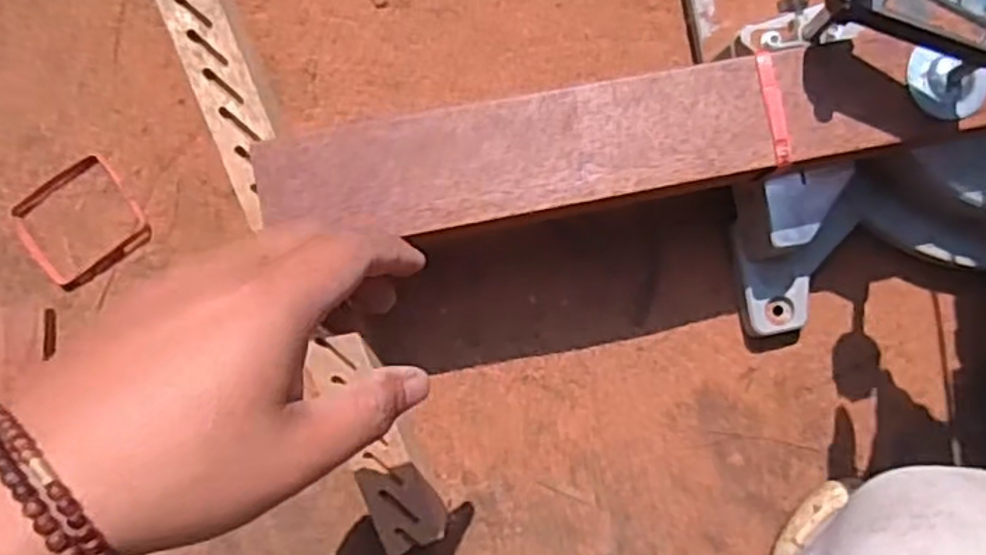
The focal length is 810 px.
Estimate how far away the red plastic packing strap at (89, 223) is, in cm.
54.1
